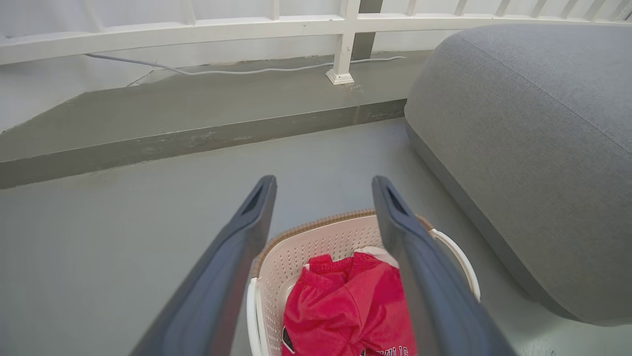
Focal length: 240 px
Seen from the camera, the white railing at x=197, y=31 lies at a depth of 53.3 cm.
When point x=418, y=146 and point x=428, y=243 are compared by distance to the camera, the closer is point x=428, y=243.
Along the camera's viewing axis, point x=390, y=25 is 67.8 cm out.
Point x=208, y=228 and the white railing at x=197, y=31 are 43.7 cm apart.
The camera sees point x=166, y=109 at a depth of 61.8 cm.
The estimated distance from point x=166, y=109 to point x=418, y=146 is 64.8 cm.
